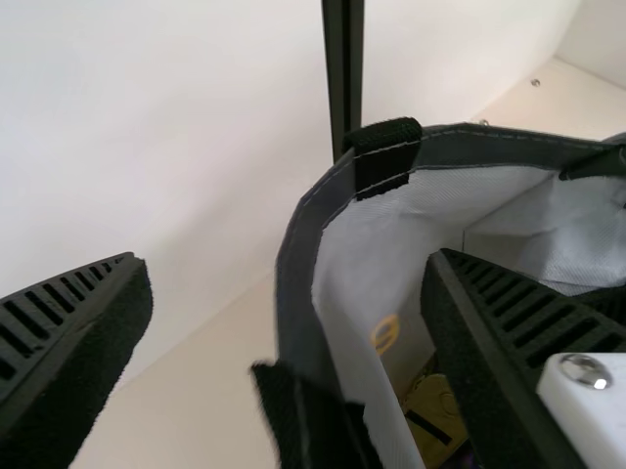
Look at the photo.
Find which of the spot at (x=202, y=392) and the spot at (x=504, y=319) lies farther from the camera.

The spot at (x=202, y=392), by depth.

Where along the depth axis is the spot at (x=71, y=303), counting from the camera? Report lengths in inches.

Approximately 3.5 inches.

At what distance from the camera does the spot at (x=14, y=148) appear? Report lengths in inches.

About 8.2 inches from the camera.

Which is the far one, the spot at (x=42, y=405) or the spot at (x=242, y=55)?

That would be the spot at (x=242, y=55).

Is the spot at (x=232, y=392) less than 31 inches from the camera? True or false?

true

